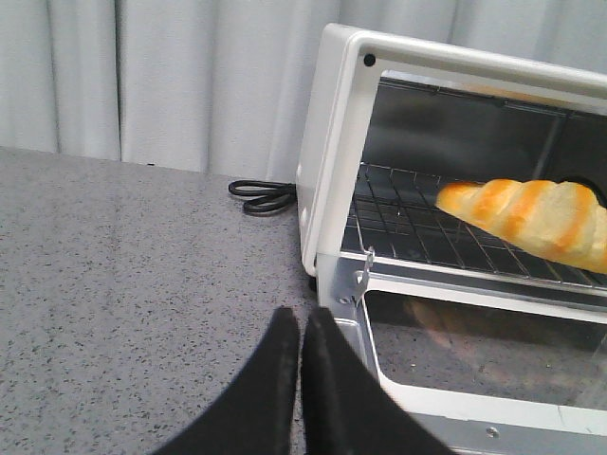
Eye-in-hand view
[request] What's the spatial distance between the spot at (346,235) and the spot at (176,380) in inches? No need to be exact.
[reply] 7
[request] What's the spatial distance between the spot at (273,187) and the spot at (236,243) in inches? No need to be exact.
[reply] 5
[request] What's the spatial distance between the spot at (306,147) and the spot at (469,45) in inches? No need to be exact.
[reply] 11
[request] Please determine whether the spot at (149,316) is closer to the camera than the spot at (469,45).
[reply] yes
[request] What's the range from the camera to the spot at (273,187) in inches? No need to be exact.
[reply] 23
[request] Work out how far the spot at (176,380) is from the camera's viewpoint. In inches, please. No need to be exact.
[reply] 11
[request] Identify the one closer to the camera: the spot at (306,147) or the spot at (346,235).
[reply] spot at (346,235)
